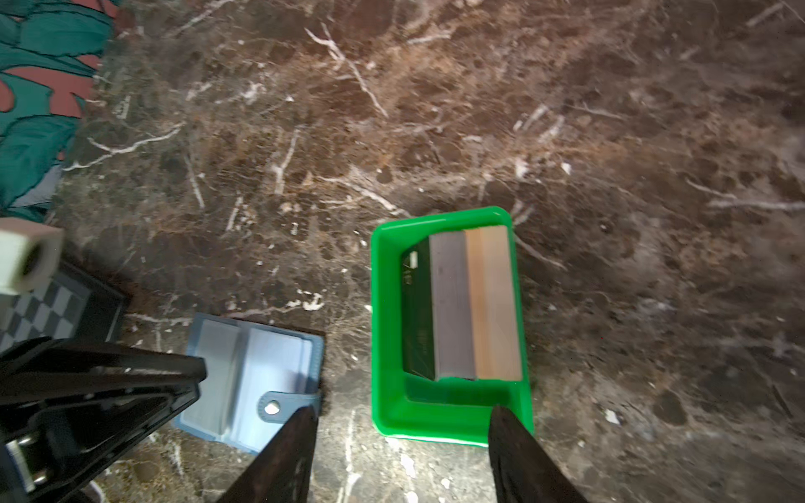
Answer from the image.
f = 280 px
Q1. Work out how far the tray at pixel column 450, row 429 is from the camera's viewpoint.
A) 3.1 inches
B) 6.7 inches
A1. B)

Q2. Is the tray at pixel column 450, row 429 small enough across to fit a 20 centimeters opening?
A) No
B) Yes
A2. B)

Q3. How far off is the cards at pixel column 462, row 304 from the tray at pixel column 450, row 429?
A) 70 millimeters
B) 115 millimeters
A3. A)

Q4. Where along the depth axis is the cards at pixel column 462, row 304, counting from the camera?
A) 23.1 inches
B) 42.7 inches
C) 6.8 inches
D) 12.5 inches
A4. C)

